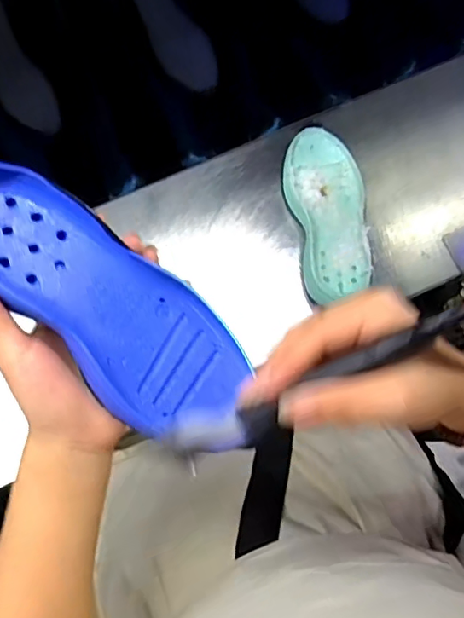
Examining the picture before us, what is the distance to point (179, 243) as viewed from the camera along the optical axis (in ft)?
1.938

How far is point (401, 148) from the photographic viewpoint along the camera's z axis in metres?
0.629

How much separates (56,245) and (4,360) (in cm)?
7.3

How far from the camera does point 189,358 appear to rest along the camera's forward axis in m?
0.330

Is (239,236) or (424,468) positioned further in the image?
(239,236)

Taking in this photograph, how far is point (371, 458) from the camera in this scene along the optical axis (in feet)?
1.581

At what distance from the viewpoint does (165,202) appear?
1.970ft

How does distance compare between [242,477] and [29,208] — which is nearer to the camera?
[29,208]

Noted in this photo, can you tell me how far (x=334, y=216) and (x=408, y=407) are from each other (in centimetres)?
36.3

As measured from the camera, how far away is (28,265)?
295 millimetres

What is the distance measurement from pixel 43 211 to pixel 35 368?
9.2 cm

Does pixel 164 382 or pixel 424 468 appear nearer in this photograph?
pixel 164 382

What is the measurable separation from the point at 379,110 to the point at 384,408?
485mm

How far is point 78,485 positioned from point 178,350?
3.86 inches

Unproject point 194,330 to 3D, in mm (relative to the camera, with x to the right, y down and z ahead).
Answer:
(-24, 14, 336)

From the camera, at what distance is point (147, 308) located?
32.6 centimetres

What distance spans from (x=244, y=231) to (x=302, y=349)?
1.180 feet

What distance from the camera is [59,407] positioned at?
0.937ft

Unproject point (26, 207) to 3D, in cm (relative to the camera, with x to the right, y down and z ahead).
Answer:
(-11.7, -5.8, 30.3)

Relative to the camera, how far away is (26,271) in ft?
0.964

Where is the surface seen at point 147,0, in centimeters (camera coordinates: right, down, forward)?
(-10.4, -37.9, 67.2)

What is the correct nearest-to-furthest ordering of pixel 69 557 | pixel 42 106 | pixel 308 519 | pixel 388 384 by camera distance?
pixel 388 384 → pixel 69 557 → pixel 308 519 → pixel 42 106

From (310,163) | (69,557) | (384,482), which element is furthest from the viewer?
(310,163)
